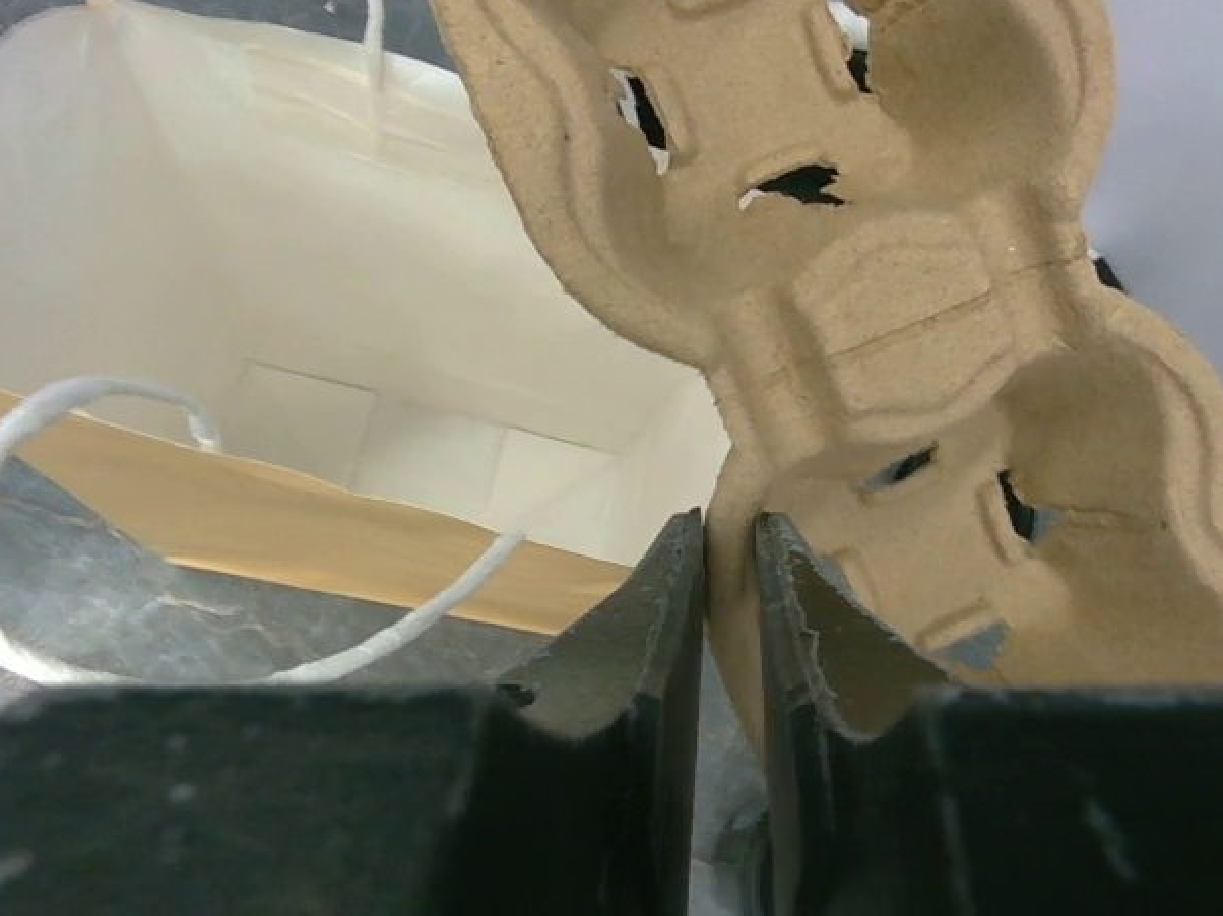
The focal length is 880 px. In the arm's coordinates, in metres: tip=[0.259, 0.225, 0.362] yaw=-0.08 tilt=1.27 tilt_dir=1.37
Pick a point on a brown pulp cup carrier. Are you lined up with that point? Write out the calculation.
Brown pulp cup carrier: pixel (896, 321)
Going straight down, the gripper lands at: (729, 530)
Offset right in the picture ≈ 0.018 m
Offset up in the picture ≈ 0.029 m
Picture right, in the arm's axes = (cos(yaw), sin(yaw)) = (cos(-0.08), sin(-0.08)) = (0.997, -0.080)
Picture up, in the arm's axes = (-sin(yaw), cos(yaw)) = (0.080, 0.997)
Move = offset right * picture right + offset up * picture up = 0.018 * (0.997, -0.080) + 0.029 * (0.080, 0.997) = (0.020, 0.027) m
Goal = tip + move = (0.259, 0.225) + (0.020, 0.027) = (0.279, 0.252) m
Length of the move = sqrt(0.020^2 + 0.027^2) = 0.034 m
Lined up (within 0.02 m)? 0.034 >= 0.02, so no
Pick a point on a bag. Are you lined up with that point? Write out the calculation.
Bag: pixel (208, 220)
Going straight down, the gripper lands at: (729, 530)
Offset right in the picture ≈ -0.134 m
Offset up in the picture ≈ 0.147 m
Picture right, in the arm's axes = (cos(yaw), sin(yaw)) = (cos(-0.08), sin(-0.08)) = (0.997, -0.080)
Picture up, in the arm's axes = (-sin(yaw), cos(yaw)) = (0.080, 0.997)
Move = offset right * picture right + offset up * picture up = -0.134 * (0.997, -0.080) + 0.147 * (0.080, 0.997) = (-0.122, 0.157) m
Goal = tip + move = (0.259, 0.225) + (-0.122, 0.157) = (0.137, 0.382) m
Length of the move = sqrt((-0.122)^2 + 0.157^2) = 0.199 m
Lined up (within 0.02 m)? 0.199 >= 0.02, so no
